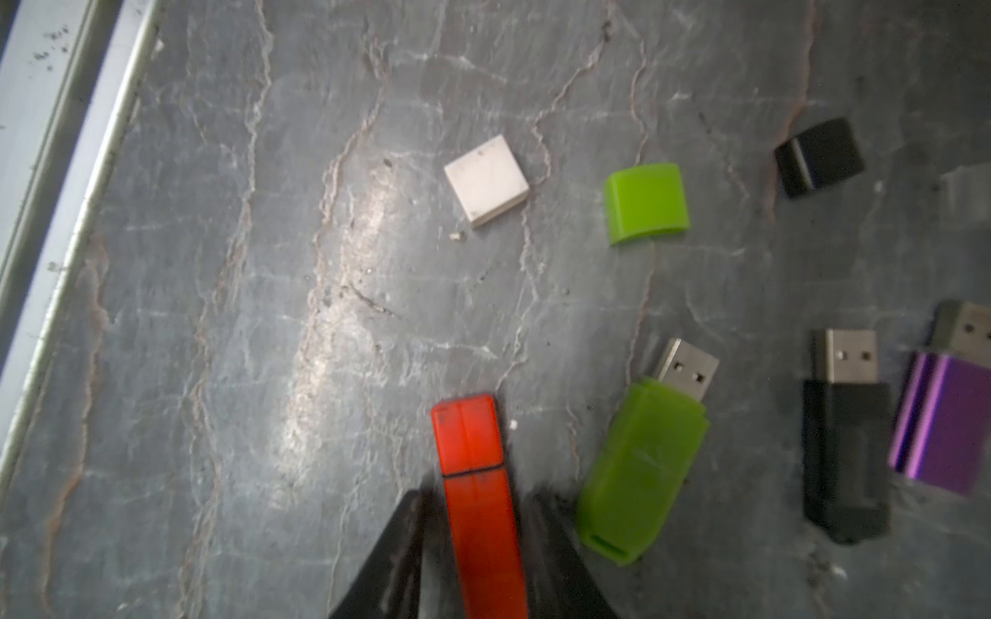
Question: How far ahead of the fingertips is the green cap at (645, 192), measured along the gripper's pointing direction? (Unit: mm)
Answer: 30 millimetres

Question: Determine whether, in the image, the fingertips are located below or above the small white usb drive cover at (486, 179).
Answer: Below

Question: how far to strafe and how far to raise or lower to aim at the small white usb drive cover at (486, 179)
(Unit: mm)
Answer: Right: 2 millimetres and up: 76 millimetres

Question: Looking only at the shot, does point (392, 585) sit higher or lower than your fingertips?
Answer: Lower

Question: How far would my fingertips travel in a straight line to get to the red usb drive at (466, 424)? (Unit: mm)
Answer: 25 millimetres

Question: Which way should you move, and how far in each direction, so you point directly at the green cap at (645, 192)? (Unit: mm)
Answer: Right: 42 millimetres and up: 73 millimetres

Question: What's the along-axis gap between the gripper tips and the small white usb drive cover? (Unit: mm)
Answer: 33 millimetres

